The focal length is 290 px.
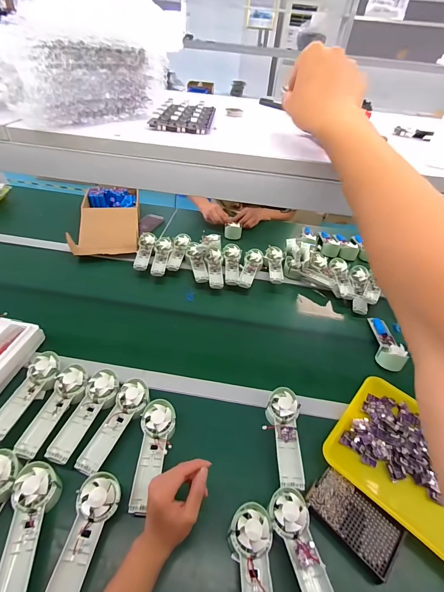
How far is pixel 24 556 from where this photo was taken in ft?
1.350

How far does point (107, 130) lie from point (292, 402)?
0.556 meters

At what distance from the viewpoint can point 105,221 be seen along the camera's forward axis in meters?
1.059

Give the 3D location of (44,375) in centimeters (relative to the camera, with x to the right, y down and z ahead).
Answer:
(-36.6, 16.4, 60.7)

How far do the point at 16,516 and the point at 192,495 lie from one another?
0.272 m

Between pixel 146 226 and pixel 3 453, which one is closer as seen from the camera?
pixel 3 453

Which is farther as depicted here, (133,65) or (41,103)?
(133,65)

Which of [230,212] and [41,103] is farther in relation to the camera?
[230,212]

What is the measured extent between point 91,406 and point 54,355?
5.75 inches

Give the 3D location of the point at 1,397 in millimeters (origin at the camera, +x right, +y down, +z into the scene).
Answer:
(-457, 210, 611)

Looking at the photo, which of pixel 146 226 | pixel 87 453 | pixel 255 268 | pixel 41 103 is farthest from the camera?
pixel 146 226

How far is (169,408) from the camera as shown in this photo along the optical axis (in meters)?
0.566

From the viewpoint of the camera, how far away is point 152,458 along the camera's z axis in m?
0.521

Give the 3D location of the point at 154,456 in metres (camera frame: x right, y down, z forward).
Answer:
(-0.120, 0.286, 0.525)

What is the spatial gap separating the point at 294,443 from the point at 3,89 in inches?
27.68

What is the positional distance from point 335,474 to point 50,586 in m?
0.459

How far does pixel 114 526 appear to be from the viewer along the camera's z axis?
465 millimetres

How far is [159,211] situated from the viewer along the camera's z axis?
4.294 feet

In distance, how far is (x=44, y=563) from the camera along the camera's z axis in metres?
0.433

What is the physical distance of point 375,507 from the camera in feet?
1.611

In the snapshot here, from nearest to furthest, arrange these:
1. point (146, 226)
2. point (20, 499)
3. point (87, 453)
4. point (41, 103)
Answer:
point (41, 103)
point (20, 499)
point (87, 453)
point (146, 226)

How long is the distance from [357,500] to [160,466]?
1.118 feet

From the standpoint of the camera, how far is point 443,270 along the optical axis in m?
0.207
